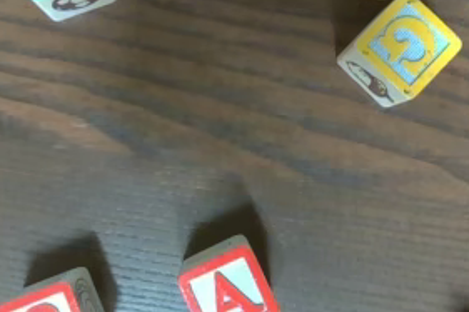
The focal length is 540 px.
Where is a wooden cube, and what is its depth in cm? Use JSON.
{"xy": [399, 54], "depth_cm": 20.1}
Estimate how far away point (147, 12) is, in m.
0.234
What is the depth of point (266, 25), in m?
0.233
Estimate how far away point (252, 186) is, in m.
0.231
